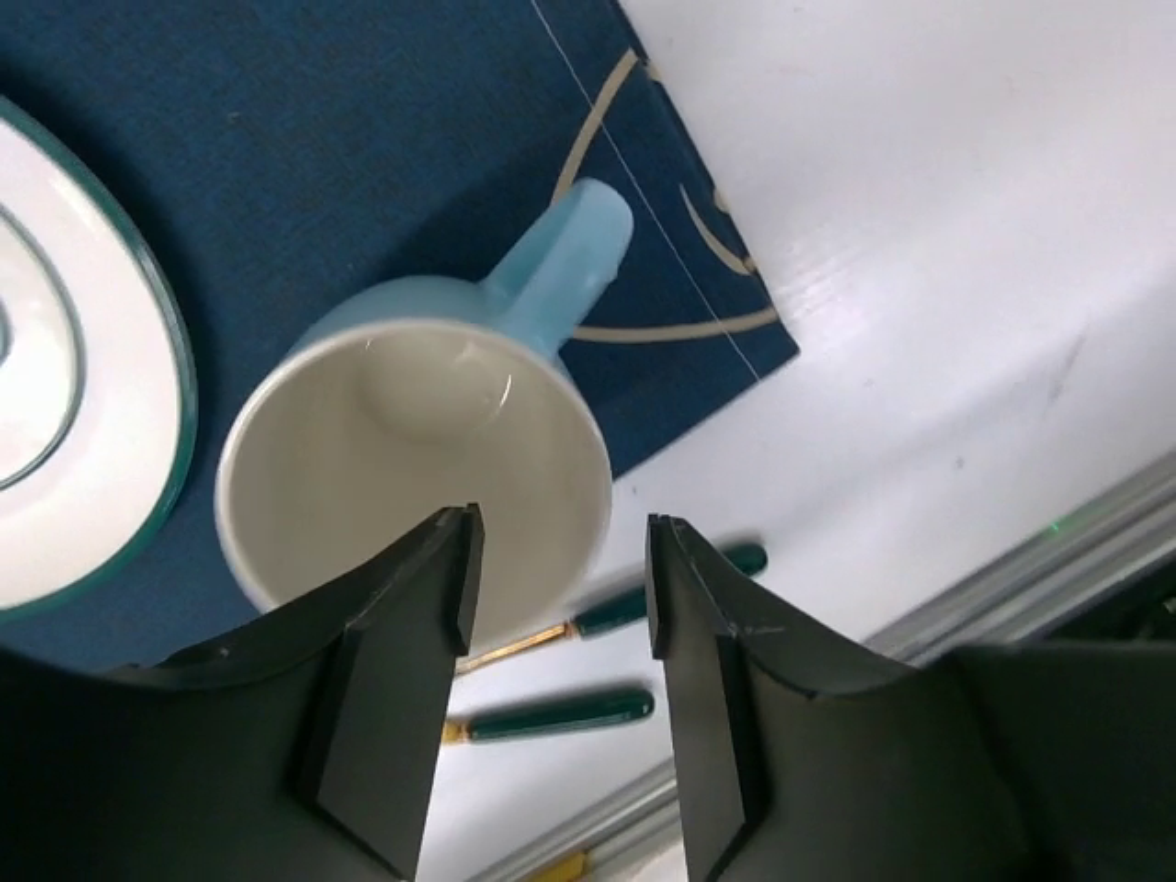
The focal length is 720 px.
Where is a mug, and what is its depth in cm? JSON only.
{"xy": [427, 395], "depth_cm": 23.0}
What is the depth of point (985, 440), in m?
0.30
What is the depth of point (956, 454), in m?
0.30
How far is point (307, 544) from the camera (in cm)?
16.8
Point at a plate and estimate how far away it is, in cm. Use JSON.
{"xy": [96, 359], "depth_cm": 21.9}
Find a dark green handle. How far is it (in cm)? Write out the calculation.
Pixel: (618, 706)
Endpoints: (469, 731), (652, 701)
Size in pixels = sqrt((652 - 469)^2 + (731 - 701)^2) = 185 px
Real size ≈ 8.0 cm
Distance from the camera = focal length * real size / size in pixels = 720 * 8.0 / 185 = 31.1 cm
